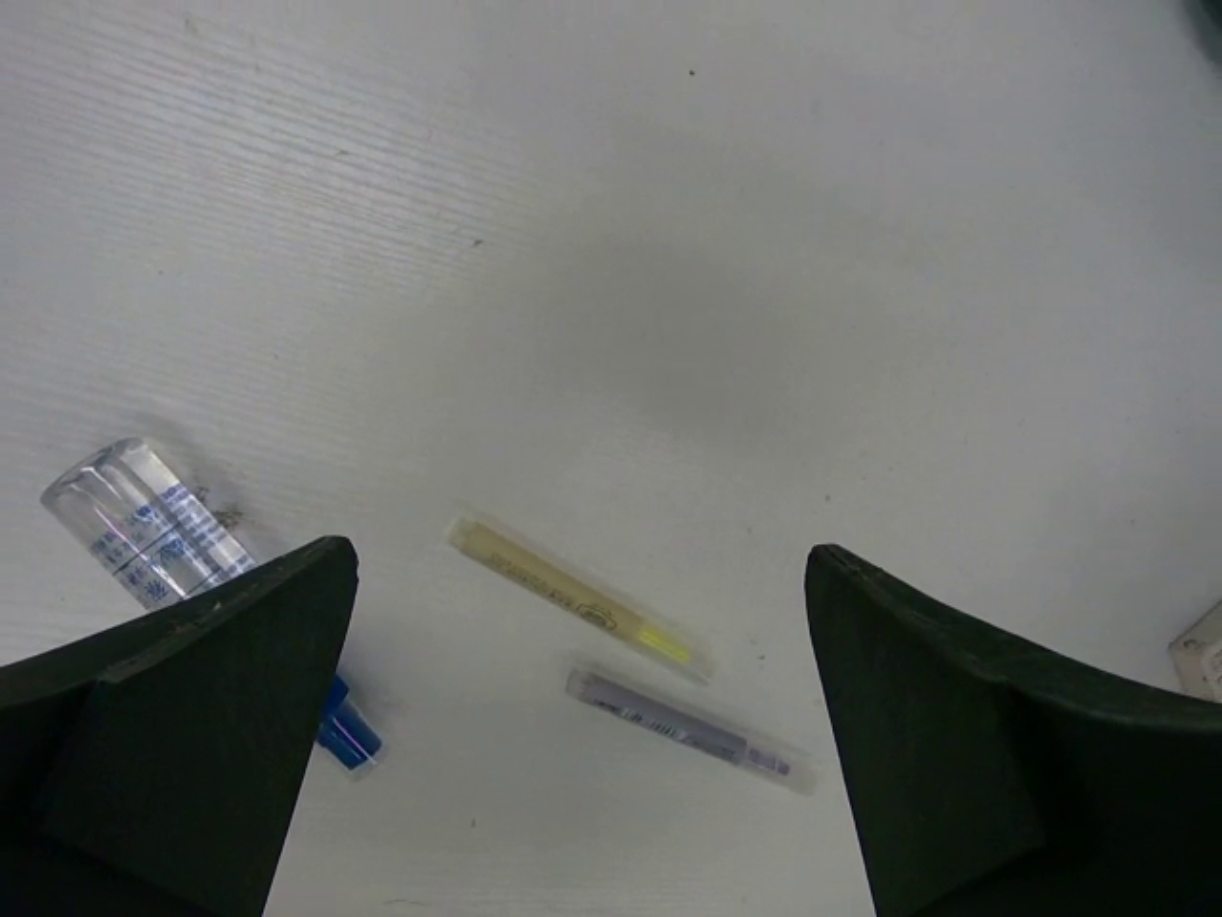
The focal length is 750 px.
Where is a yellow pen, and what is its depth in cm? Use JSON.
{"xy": [482, 543], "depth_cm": 27.5}
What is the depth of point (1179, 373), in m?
0.380
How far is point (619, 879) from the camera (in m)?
0.299
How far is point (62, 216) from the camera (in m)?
0.230
